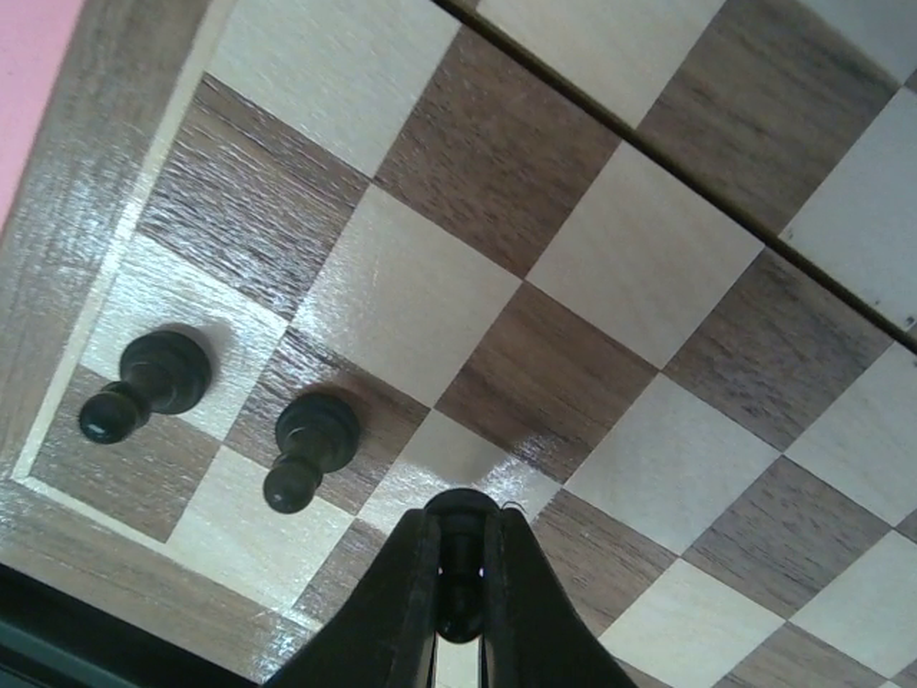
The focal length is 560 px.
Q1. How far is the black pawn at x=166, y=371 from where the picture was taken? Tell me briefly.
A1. 3.8 inches from the camera.

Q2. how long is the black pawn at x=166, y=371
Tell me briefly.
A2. around 0.9 inches

